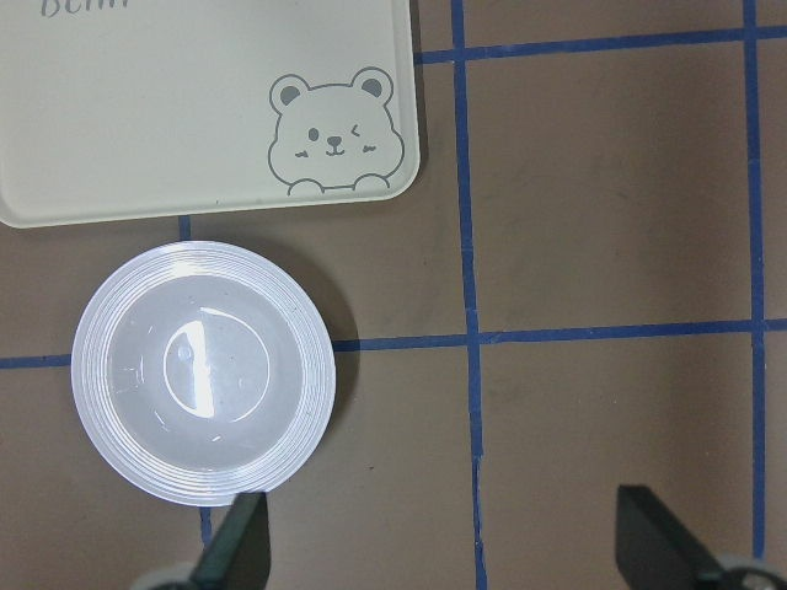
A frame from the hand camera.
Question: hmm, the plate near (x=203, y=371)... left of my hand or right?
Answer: Left.

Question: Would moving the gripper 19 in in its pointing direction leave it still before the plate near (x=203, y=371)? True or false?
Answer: False.

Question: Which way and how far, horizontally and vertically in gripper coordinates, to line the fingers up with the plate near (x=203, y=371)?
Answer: Left 7.2 in, down 1.9 in.

